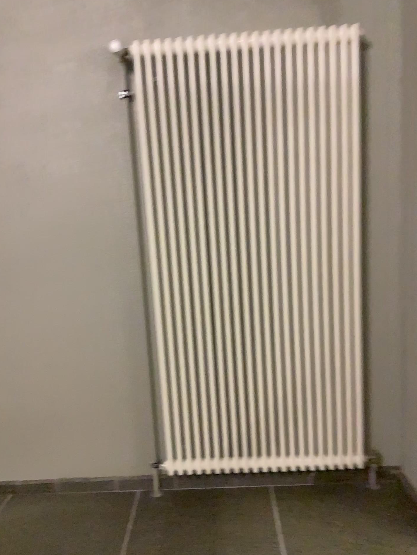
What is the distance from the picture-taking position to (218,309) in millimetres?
2220

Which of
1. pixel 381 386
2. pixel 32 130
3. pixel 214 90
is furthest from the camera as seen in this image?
pixel 381 386

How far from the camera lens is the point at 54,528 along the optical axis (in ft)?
6.99

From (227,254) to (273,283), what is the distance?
25cm

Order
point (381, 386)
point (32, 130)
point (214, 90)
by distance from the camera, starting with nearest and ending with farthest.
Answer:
point (214, 90) < point (32, 130) < point (381, 386)

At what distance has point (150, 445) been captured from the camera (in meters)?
2.40

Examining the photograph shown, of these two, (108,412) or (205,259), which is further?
(108,412)

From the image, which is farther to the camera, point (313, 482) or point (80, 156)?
point (313, 482)

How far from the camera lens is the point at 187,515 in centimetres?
216

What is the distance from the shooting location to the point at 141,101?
1992mm

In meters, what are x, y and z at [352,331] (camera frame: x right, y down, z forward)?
(0.66, 0.25, 2.15)

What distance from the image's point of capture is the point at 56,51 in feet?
6.81

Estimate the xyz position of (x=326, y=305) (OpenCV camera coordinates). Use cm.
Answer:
(54, 13, 216)

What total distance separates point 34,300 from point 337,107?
5.47 feet

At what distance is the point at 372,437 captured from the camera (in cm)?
240

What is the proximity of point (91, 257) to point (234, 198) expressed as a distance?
0.74m

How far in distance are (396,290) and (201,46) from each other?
1370 mm

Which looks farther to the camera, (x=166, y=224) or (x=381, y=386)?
(x=381, y=386)

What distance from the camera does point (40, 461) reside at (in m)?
2.43

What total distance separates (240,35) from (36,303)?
1550mm

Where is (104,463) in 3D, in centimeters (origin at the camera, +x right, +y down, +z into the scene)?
(-54, 96, 242)

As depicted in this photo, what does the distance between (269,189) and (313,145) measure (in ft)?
0.87

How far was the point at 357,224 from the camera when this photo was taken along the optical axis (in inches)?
81.3
